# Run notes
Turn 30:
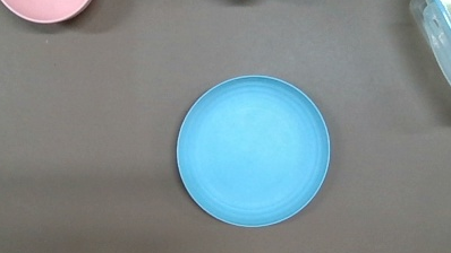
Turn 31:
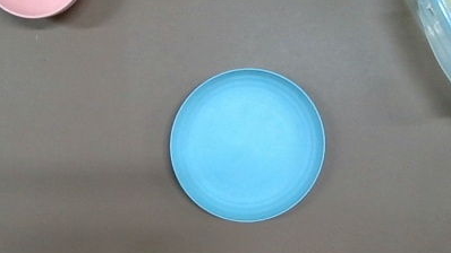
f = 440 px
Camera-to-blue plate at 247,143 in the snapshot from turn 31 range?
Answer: 587 mm
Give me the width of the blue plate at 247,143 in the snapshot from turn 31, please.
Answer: 206 mm
